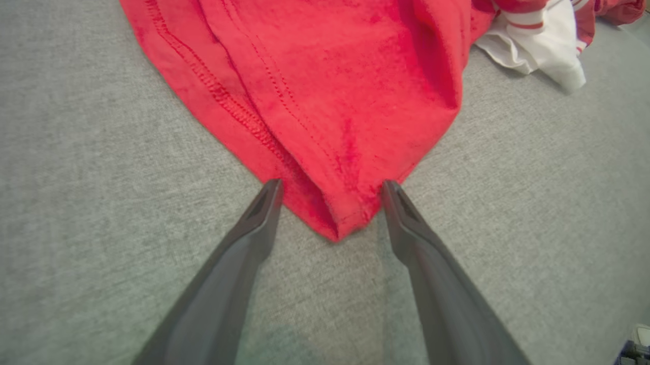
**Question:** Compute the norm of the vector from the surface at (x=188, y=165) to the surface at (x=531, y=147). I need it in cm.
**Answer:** 17.7

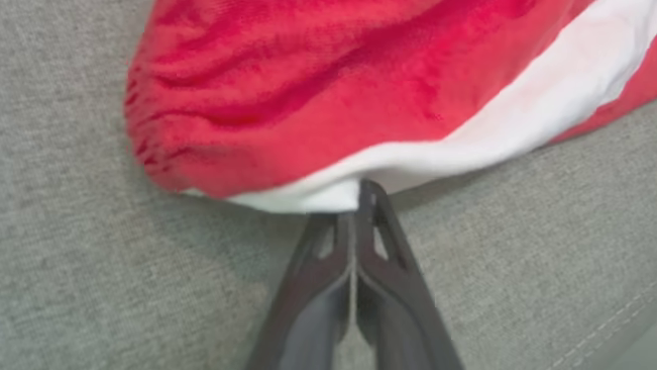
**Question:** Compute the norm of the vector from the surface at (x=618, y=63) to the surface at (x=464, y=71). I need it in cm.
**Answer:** 8.2

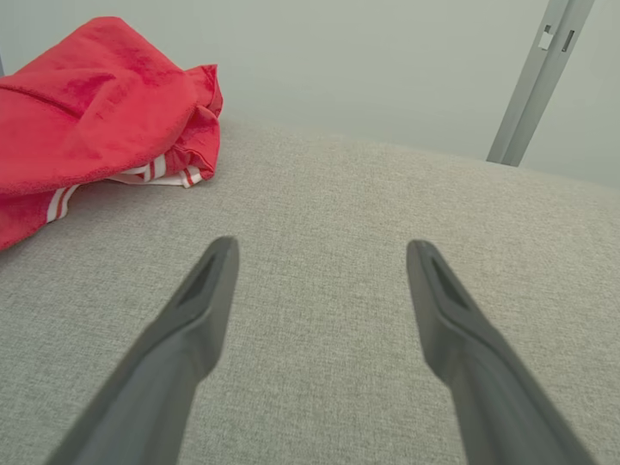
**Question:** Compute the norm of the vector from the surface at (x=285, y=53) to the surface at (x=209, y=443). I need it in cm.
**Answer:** 70.3

